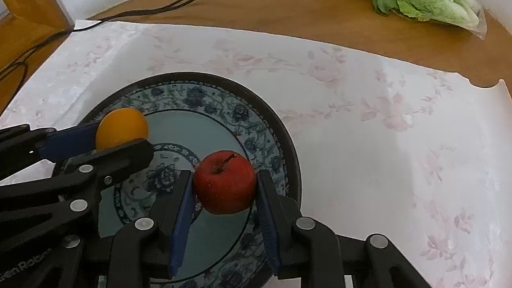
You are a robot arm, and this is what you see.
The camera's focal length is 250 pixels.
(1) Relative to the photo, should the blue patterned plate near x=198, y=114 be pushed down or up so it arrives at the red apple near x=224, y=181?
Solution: Down
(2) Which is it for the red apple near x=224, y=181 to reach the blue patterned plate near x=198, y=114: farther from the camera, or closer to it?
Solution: Farther
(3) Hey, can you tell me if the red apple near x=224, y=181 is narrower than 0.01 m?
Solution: No
